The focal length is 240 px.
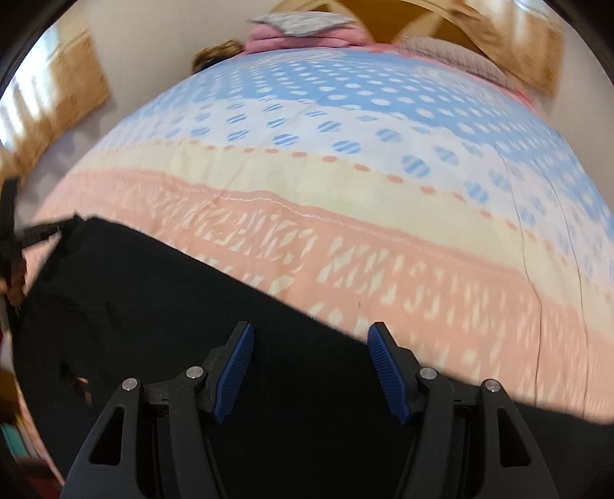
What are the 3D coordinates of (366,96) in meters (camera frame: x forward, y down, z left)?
(0.323, -0.289, -0.098)

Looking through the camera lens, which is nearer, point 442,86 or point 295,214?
point 295,214

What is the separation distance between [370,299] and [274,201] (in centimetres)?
11.3

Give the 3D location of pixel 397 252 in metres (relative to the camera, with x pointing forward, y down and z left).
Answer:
(0.158, -0.009, -0.062)

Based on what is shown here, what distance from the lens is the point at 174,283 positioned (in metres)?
0.16

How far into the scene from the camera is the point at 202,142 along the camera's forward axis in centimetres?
27.0

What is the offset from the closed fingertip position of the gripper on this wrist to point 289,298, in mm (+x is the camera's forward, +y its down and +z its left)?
(15, -16, 13)

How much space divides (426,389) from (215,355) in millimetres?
80

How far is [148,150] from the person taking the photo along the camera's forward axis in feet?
0.96

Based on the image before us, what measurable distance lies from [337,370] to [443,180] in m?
0.20

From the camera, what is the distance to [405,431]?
0.321ft

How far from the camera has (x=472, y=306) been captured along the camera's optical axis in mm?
130

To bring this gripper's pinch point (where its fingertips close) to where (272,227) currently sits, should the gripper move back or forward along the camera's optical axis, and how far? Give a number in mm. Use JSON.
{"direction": "forward", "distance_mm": 49}

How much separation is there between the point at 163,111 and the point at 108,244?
1.507 ft

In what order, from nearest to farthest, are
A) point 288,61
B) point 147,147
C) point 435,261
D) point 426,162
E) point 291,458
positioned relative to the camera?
point 291,458, point 435,261, point 426,162, point 147,147, point 288,61

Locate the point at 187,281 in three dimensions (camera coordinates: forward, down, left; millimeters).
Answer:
(157, 12, 89)

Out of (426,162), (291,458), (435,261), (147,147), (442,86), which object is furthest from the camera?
(442,86)

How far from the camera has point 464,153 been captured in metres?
0.23

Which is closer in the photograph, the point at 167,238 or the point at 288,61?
the point at 167,238

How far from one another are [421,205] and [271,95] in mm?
358

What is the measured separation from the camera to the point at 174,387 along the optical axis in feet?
0.20

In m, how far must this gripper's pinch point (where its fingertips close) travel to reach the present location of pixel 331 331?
0.01

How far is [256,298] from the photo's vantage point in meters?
0.15

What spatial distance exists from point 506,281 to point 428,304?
0.08 m

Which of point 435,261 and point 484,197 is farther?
point 484,197

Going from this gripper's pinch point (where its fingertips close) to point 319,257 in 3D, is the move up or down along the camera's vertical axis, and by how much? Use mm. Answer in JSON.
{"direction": "up", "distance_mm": 42}

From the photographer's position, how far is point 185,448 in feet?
0.13
